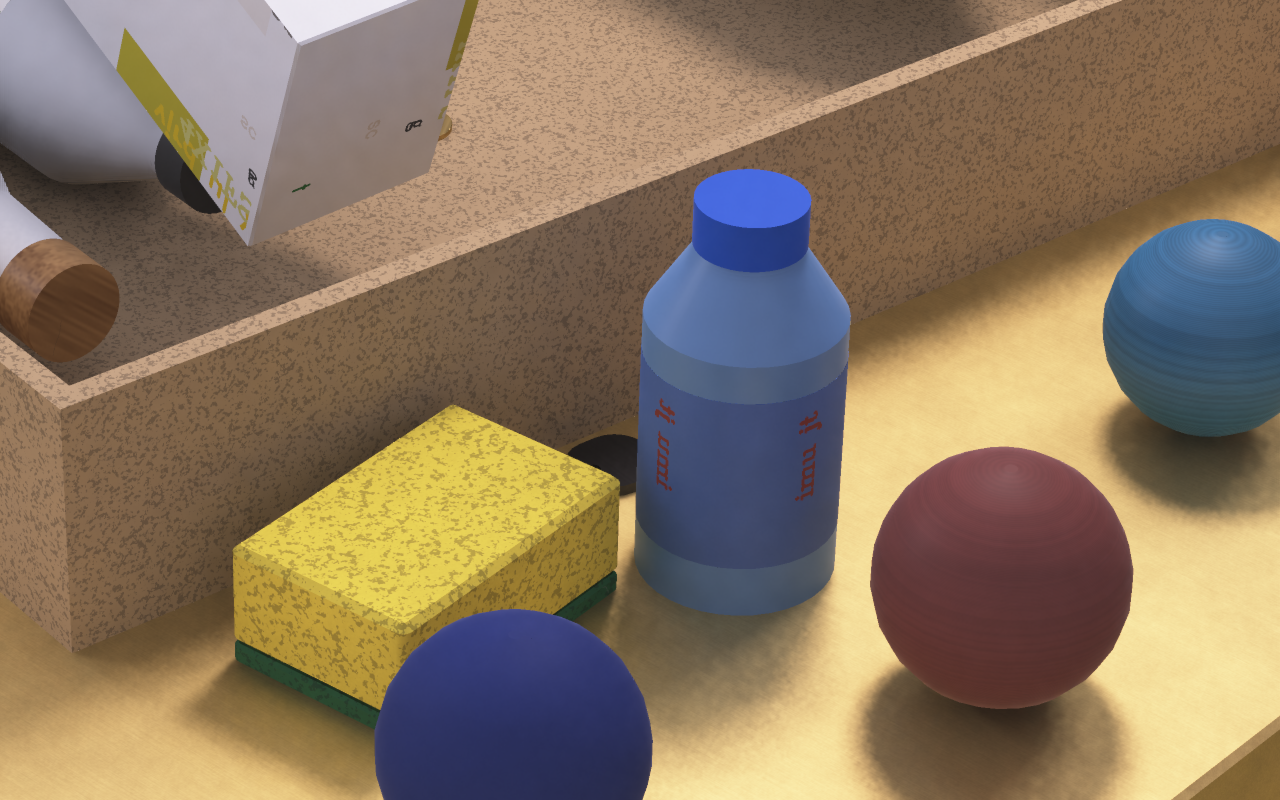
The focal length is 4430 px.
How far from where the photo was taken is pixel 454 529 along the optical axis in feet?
3.72

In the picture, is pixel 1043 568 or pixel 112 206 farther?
pixel 112 206

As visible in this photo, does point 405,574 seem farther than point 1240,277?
No

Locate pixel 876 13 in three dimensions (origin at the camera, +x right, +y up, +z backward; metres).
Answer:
(0.077, 0.126, -1.451)

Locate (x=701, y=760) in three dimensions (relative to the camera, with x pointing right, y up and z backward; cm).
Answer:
(1.5, -9.1, -111.5)

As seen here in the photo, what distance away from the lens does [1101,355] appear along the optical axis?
1283 mm

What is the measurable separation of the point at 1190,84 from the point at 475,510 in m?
0.32

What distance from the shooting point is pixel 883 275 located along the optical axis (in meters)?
1.29

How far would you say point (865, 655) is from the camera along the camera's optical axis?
1.16 metres

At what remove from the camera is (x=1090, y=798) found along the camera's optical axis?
43.56 inches

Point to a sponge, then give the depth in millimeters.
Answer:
(420, 556), 1123 millimeters

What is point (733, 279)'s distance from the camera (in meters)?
1.13

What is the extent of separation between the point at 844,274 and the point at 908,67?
0.06m

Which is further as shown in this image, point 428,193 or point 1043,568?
point 428,193

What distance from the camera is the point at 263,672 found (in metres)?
1.14

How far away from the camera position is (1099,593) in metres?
1.10

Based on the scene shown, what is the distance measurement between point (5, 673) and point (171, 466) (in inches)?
2.67

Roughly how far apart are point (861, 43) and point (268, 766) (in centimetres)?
41.9
